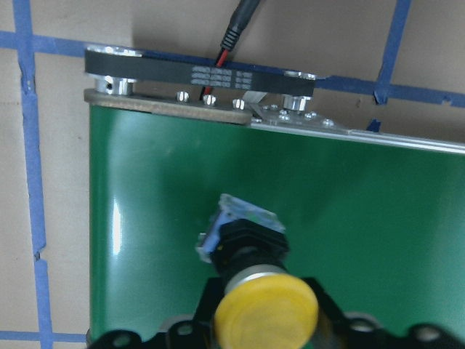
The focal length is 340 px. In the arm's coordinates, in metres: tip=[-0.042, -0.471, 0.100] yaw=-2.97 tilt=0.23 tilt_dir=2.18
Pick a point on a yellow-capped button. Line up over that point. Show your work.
Yellow-capped button: at (270, 312)
Where the gripper would land: (260, 296)
Offset right in the image ≈ -0.001 m
Offset up in the image ≈ 0.015 m (as if seen from straight overhead; perspective puts the point's pixel below the landing spot)
Image right, in the arm's axes = (cos(yaw), sin(yaw)) = (cos(-2.97), sin(-2.97)) = (-0.985, -0.171)
Image up, in the arm's axes = (-sin(yaw), cos(yaw)) = (0.171, -0.985)
Move = offset right × image right + offset up × image up = -0.001 × (-0.985, -0.171) + 0.015 × (0.171, -0.985) = (0.004, -0.015) m
Target = tip + move = (-0.042, -0.471) + (0.004, -0.015) = (-0.038, -0.486) m
Length of the move = √(0.004² + (-0.015)²) = 0.016 m
Lined up to begin with (within 0.02 m)? 0.016 < 0.02, so yes
